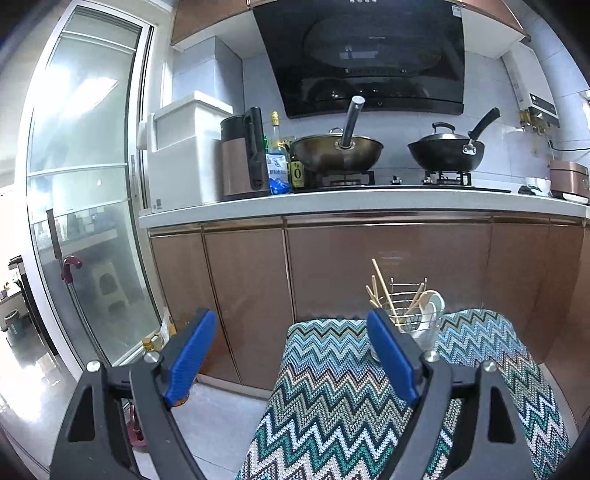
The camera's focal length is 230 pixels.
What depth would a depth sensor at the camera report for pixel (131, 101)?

68.5 centimeters

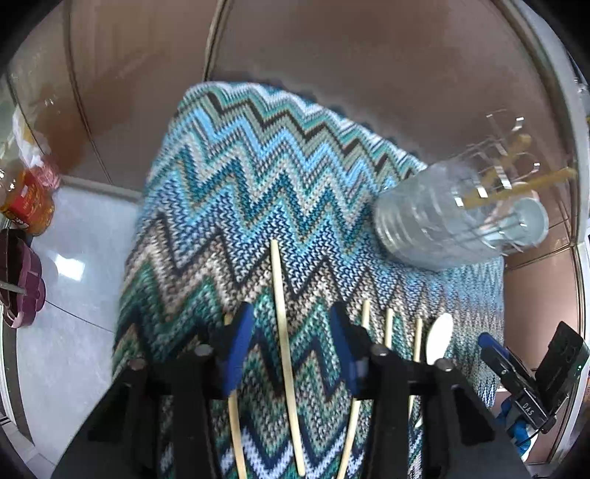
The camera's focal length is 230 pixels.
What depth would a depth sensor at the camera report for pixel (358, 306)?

17.5 centimeters

